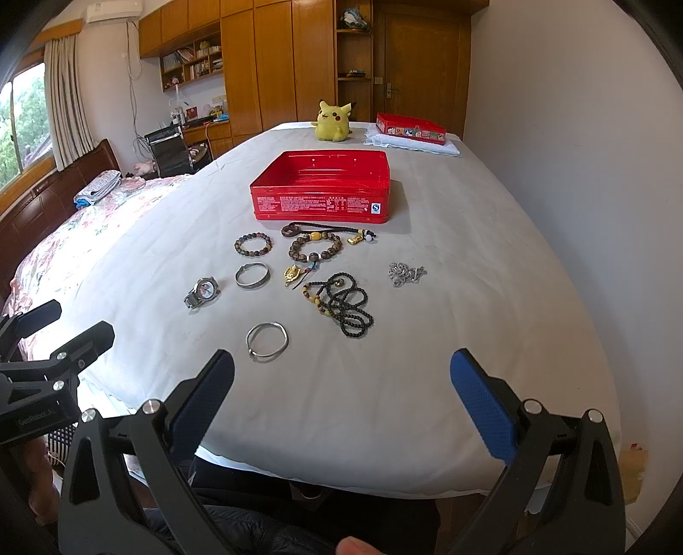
Prompt: Would you say the corded pendant at pixel 292,231 lies more than 30 inches from where the camera is? Answer yes or no.
Response: No

Prompt: At what distance from the camera does the silver cuff at pixel 267,340 appear (inches)?
Response: ~10.8 inches

Prompt: depth of the yellow Pikachu plush at pixel 332,121
(in inches)
Response: ~32.0 inches

